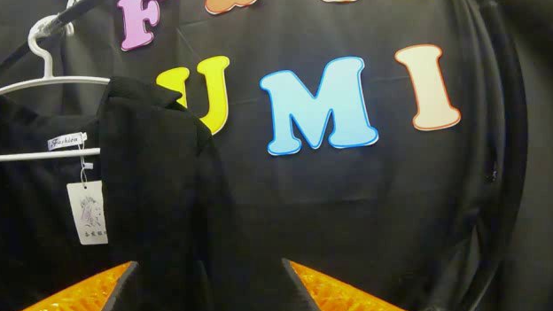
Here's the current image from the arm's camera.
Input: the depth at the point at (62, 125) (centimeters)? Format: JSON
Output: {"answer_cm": 27.9}
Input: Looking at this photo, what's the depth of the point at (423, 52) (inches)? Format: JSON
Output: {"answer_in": 30.2}
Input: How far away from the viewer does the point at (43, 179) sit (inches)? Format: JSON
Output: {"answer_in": 10.1}
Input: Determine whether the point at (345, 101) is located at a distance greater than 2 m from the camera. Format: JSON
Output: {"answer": false}
